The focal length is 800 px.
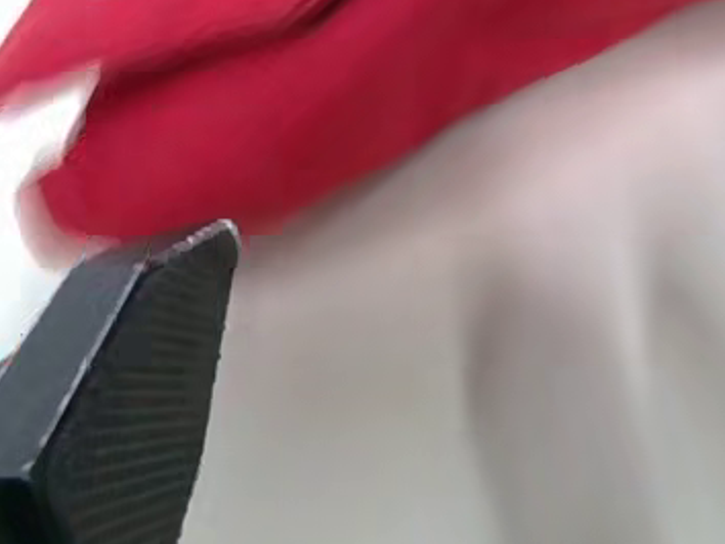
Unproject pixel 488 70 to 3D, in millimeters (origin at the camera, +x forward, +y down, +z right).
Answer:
(133, -35, 22)

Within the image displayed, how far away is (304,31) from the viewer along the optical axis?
12.3cm

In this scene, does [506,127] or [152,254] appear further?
[506,127]

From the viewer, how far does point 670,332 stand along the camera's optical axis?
120 millimetres

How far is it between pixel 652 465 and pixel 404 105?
67 millimetres

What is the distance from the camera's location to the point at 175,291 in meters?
0.082

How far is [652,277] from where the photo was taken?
12.6cm

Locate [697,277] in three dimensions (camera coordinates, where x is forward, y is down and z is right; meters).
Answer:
(0.123, 0.001, 0.053)

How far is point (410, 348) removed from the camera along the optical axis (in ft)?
0.464

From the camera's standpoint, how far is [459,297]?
142mm

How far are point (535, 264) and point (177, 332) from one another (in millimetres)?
75

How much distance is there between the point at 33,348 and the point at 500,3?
3.45 inches

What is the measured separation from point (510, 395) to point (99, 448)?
0.251ft

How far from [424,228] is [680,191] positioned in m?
0.048

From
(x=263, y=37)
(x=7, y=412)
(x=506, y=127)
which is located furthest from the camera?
(x=506, y=127)

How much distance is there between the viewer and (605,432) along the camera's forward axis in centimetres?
11.8

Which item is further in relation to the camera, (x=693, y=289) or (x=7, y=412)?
(x=693, y=289)

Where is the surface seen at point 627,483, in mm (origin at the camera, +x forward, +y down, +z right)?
(113, 30, 38)

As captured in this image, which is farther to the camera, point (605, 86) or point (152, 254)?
point (605, 86)

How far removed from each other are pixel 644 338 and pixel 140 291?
0.081m

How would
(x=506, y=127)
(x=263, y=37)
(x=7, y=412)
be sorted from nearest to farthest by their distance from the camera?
1. (x=7, y=412)
2. (x=263, y=37)
3. (x=506, y=127)

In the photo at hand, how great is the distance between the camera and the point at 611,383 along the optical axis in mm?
122

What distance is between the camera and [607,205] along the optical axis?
0.137 metres
